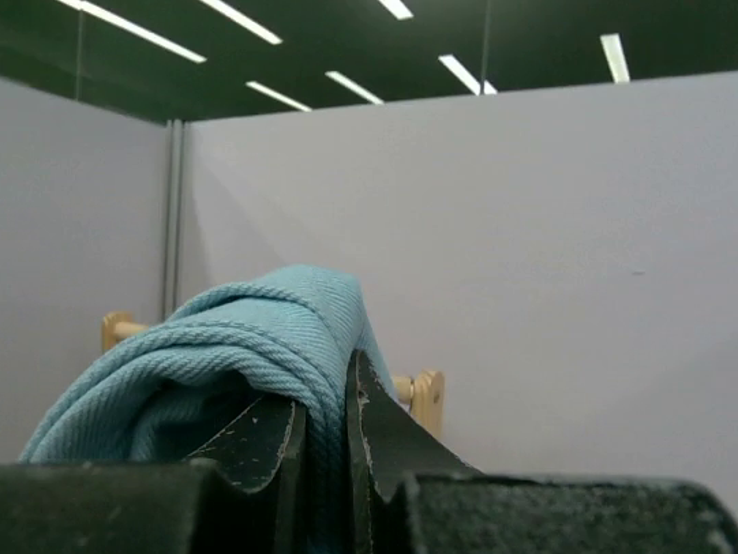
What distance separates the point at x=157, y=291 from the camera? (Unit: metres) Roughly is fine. 1.00 metres or so.
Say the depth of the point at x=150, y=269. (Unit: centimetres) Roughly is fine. It's roughly 99 centimetres from the lens.
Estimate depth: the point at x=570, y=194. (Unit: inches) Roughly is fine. Close to 25 inches.
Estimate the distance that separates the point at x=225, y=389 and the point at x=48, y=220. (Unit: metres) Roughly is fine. ~0.87 metres
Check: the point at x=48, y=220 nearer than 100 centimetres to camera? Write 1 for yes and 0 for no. 1
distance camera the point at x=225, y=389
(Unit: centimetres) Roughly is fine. Somewhere near 11 centimetres.
